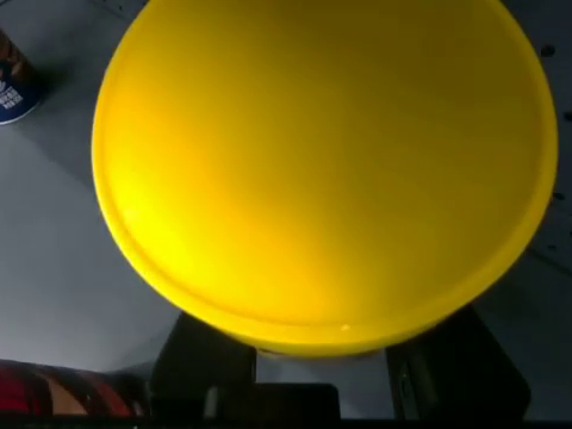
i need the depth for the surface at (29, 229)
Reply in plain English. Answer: Measured from the camera, the surface at (29, 229) is 29.6 centimeters away.
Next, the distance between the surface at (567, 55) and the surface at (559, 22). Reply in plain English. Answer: The surface at (567, 55) and the surface at (559, 22) are 1.5 centimeters apart.
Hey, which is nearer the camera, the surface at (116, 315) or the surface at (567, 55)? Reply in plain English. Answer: Between the surface at (116, 315) and the surface at (567, 55), the lens is nearest to the surface at (567, 55).
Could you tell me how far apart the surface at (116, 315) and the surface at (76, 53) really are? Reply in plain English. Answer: Straight-line distance, the surface at (116, 315) to the surface at (76, 53): 27.2 centimeters.
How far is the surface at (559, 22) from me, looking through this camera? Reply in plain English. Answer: Looking through the camera, the surface at (559, 22) is about 15.9 centimeters away.
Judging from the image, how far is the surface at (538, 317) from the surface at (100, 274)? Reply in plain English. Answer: The real-world distance between the surface at (538, 317) and the surface at (100, 274) is approximately 29.2 centimeters.
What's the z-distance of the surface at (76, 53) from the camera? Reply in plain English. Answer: The distance between the lens and the surface at (76, 53) is 38.1 centimeters.
